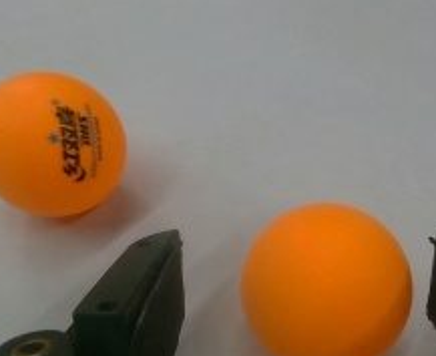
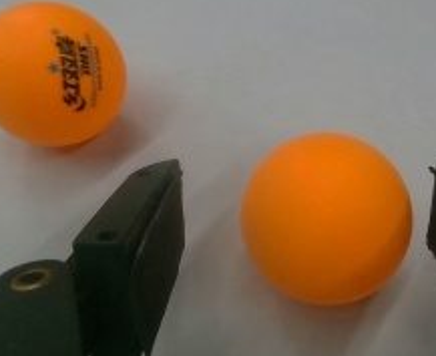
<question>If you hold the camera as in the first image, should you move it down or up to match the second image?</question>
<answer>Down.</answer>
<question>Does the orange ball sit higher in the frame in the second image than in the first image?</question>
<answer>Yes.</answer>
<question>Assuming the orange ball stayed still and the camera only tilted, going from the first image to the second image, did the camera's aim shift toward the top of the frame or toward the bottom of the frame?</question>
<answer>Toward the bottom of the frame.</answer>
